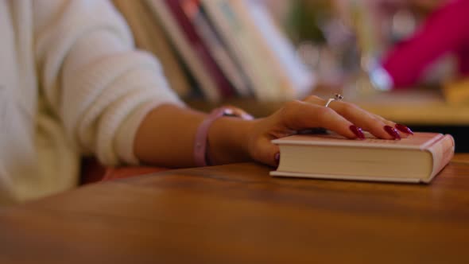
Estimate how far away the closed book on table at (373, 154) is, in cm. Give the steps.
Edges: (279, 156), (453, 156)
Physical span: about 22.5 cm
Apparent span = 453 - 279 = 174 px
Focal length: about 1330 px
Distance from the camera = focal length * physical span / apparent span = 1330 * 22.5 / 174 = 172.0 cm
